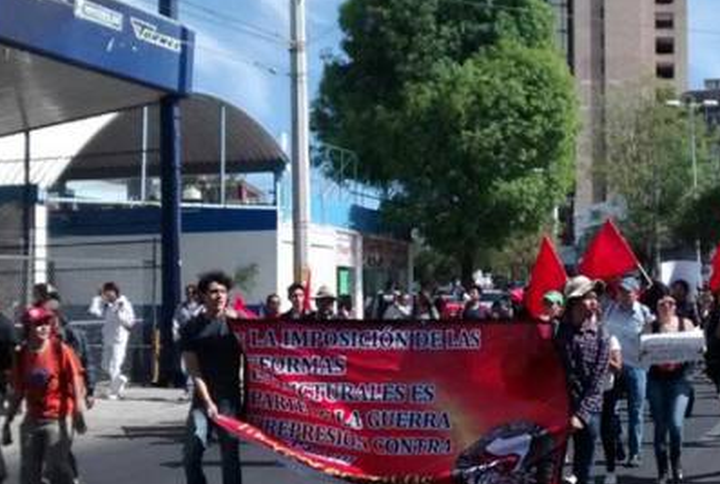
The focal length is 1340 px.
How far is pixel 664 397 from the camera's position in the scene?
11104 millimetres

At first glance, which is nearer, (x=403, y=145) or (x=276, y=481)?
(x=276, y=481)

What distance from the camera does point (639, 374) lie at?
38.6 feet

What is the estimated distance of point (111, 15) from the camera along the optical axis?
18957mm

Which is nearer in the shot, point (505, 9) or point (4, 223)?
point (4, 223)

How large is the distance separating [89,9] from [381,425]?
435 inches

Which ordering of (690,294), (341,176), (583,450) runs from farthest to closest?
1. (341,176)
2. (690,294)
3. (583,450)

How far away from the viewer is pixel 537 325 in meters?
8.73

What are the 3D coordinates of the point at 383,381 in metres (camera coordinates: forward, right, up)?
(9.09, 0.16, -0.95)

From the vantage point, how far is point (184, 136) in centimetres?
3264

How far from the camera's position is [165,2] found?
21.8 meters

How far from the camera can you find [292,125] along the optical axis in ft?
70.9

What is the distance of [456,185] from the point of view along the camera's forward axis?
134ft

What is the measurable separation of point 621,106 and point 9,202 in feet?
111

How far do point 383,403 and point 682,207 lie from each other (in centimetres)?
4462

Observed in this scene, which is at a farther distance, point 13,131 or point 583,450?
point 13,131

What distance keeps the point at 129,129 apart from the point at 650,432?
68.2ft

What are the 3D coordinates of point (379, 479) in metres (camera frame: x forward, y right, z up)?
(8.87, 0.13, -1.57)

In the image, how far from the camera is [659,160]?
178 ft

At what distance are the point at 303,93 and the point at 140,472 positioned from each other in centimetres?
1006

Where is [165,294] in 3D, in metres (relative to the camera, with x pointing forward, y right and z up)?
(21.60, -3.09, -0.84)

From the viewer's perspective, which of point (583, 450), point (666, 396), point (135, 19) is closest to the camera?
point (583, 450)

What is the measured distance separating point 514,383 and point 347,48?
39.1 metres
